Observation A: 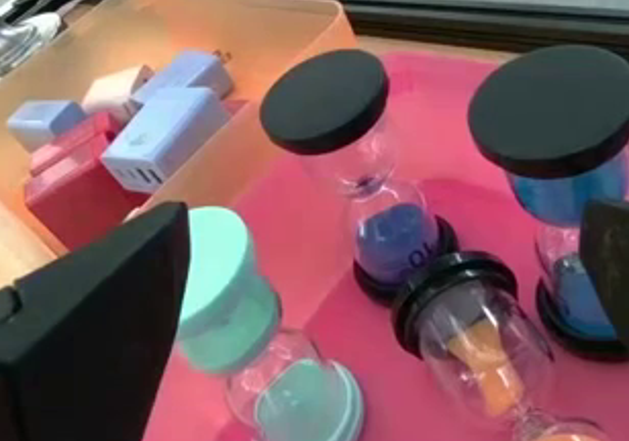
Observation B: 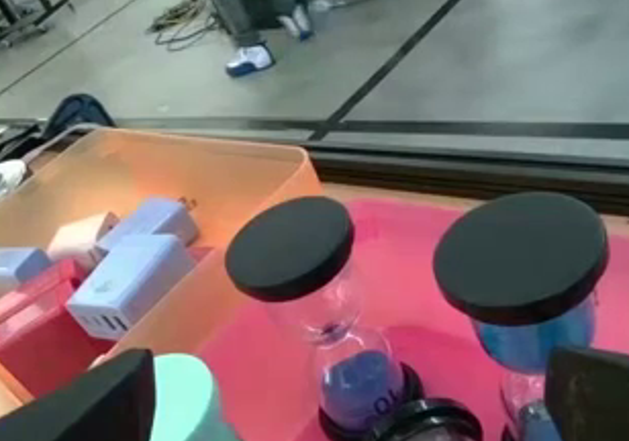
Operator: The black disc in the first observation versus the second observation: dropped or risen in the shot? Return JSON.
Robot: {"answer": "risen"}
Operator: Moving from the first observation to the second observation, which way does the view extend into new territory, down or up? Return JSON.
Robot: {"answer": "up"}
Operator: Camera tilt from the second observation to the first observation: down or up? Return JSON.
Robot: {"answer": "down"}
